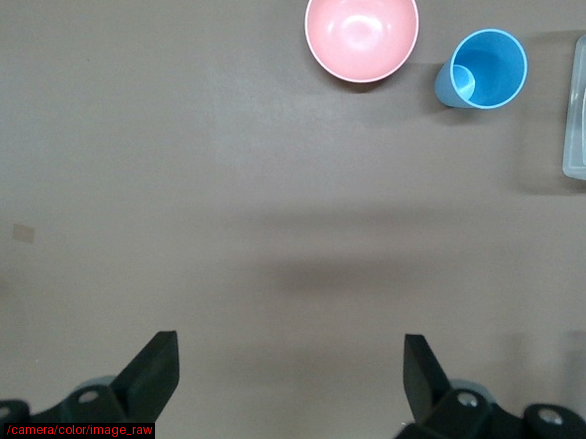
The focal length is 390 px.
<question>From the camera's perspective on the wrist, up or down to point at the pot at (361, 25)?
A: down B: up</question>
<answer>B</answer>
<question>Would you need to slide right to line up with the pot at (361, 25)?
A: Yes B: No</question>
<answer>A</answer>
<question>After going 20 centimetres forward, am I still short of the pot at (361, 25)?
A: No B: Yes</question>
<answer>B</answer>
